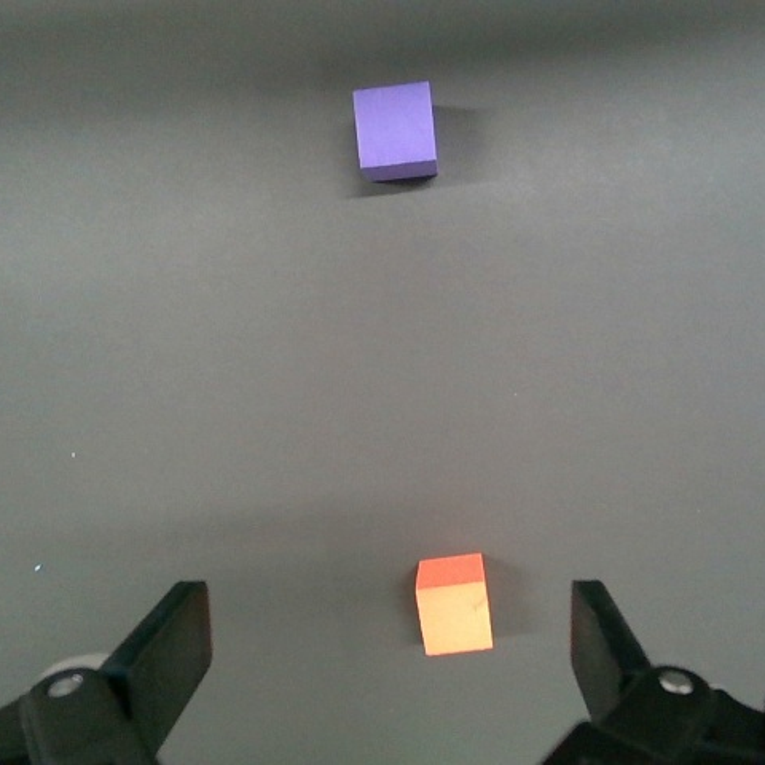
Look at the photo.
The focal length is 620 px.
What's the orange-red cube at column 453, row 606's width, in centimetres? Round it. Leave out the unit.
6
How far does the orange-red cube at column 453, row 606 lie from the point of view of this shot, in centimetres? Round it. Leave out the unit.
54
